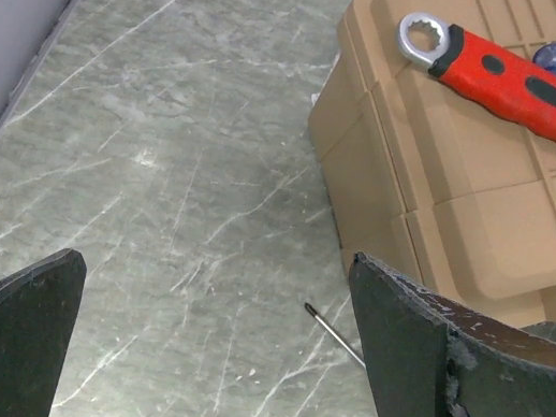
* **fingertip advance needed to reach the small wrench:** 13.1 cm
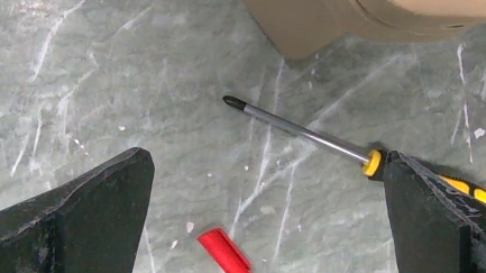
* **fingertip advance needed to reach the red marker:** 3.6 cm
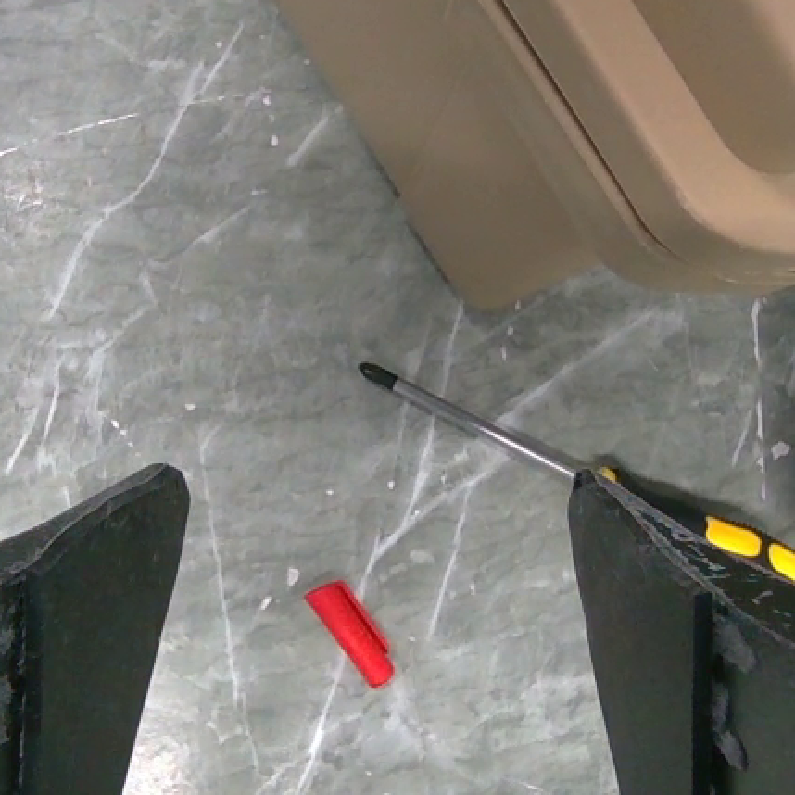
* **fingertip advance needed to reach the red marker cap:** 3.6 cm
